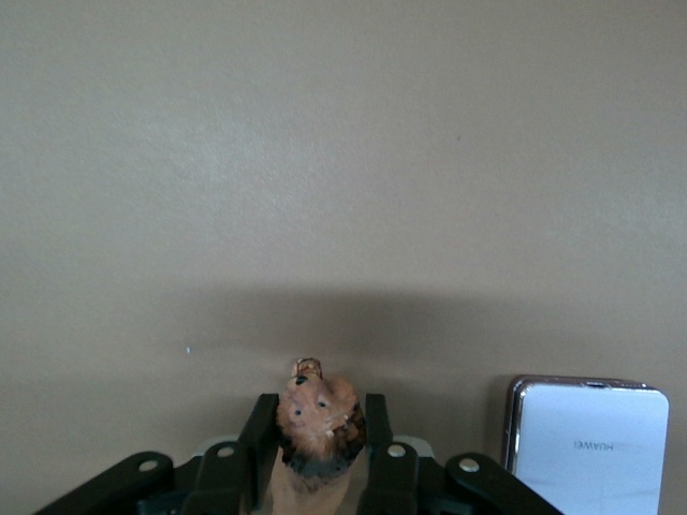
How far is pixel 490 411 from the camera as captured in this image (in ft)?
0.695

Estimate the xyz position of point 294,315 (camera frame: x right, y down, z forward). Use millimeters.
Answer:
(-25, 26, 203)

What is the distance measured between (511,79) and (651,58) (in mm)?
73

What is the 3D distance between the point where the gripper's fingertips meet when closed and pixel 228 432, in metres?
0.066

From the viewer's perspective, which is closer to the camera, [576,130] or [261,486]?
[261,486]

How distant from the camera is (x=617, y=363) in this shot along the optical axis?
0.707 feet

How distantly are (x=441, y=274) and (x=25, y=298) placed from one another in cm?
19.9

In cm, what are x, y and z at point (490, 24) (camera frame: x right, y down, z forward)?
(7.0, -11.7, 20.2)

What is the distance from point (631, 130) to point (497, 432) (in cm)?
16.9

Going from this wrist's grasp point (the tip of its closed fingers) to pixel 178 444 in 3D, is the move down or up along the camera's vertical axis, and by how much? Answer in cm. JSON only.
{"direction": "down", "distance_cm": 2.7}

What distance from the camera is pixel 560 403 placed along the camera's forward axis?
0.195m

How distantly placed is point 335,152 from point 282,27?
0.209 ft

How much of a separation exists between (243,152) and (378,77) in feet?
0.244

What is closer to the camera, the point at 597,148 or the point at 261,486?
the point at 261,486

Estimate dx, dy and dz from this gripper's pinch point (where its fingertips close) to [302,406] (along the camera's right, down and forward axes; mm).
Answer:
(-4, -15, -29)

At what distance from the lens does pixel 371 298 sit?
8.07 inches

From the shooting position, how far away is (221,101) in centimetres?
19.5

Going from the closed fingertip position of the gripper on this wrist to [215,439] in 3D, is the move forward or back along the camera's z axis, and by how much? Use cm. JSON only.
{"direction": "forward", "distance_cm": 2.3}

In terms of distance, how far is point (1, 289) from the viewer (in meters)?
0.193

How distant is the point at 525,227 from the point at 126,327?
0.201 meters

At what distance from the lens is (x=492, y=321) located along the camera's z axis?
0.688ft

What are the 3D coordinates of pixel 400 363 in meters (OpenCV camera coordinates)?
(0.027, 0.050, 0.208)

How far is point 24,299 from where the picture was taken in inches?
7.62

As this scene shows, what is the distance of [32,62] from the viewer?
0.188 m
